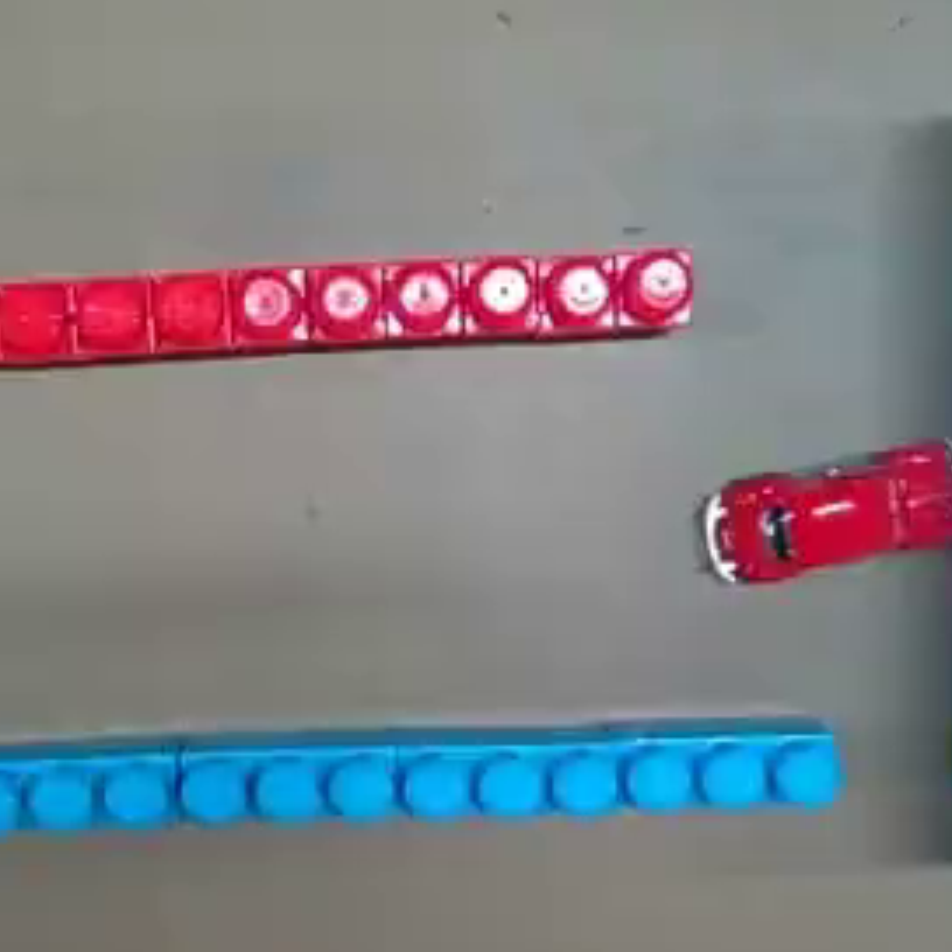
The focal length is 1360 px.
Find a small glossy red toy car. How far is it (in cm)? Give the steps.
Pixel: (792, 523)
Endpoints: (826, 465), (845, 562)
Size in the image = sqrt((845 - 826)^2 + (562 - 465)^2) = 99 px
Physical size: about 4.2 cm
Depth = focal length * physical size / size in the image = 1360 * 4.2 / 99 = 57.7 cm
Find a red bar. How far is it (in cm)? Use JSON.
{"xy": [498, 295], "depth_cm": 53.4}
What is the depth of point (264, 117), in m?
0.567
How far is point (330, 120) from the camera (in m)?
0.567
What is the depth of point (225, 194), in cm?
57.3
